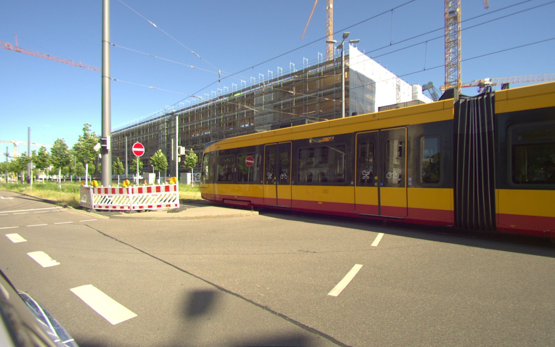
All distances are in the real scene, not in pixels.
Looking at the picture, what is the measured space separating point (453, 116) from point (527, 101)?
4.35 ft

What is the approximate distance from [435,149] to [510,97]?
1762mm

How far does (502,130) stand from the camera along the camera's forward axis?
6.15 meters

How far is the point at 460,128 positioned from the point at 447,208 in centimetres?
187

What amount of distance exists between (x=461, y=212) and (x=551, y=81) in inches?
119

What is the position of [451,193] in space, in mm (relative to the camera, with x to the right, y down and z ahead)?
(4295, 482, 6927)

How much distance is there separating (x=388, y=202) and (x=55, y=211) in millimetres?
14378

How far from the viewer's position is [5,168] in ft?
232

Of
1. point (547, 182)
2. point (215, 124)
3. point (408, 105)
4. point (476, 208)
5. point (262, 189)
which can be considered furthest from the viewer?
point (215, 124)

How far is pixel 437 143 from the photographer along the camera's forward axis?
7124 mm

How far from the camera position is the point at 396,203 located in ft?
25.4

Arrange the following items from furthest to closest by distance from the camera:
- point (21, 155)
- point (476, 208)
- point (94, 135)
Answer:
point (21, 155) > point (94, 135) > point (476, 208)

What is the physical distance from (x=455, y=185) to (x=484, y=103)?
1859 millimetres

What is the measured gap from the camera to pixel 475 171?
253 inches

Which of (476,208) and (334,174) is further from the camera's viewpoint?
(334,174)

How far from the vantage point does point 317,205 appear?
31.5 ft

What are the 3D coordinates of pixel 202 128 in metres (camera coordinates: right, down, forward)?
(-17.87, -10.85, 72.68)

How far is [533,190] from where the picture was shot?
5.74m

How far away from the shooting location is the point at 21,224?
9.67 metres

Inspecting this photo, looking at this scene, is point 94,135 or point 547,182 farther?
point 94,135

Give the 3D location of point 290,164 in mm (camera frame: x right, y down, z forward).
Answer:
(694, -298, 11856)

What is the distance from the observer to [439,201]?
7.08 m

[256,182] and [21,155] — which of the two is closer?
[256,182]
